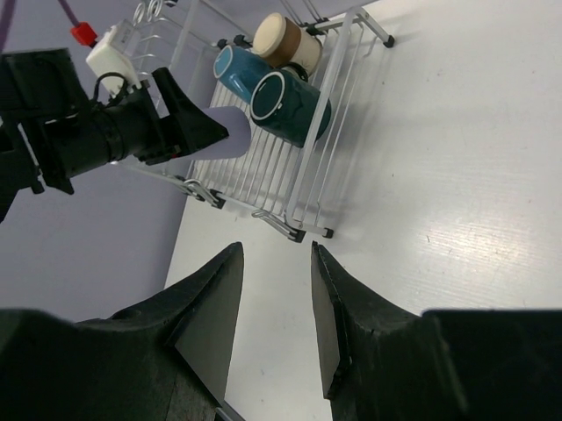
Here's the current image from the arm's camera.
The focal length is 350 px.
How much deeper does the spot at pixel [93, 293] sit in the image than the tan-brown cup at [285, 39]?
27.0 cm
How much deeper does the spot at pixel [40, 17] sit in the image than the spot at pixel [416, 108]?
19.5 cm
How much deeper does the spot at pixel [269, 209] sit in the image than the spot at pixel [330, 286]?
51.9 cm
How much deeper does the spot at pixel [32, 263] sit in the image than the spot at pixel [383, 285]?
25.0 cm
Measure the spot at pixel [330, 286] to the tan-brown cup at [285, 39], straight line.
47.5 cm
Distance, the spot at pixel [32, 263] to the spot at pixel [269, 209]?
49.0 cm
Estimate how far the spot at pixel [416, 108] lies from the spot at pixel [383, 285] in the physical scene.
23.3 cm
